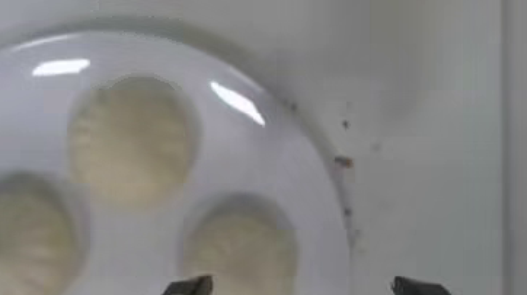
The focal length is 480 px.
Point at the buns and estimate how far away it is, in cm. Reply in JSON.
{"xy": [134, 137], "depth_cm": 31.0}
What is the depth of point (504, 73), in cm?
38.5
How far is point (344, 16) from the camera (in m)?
0.36
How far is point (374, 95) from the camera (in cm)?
36.1
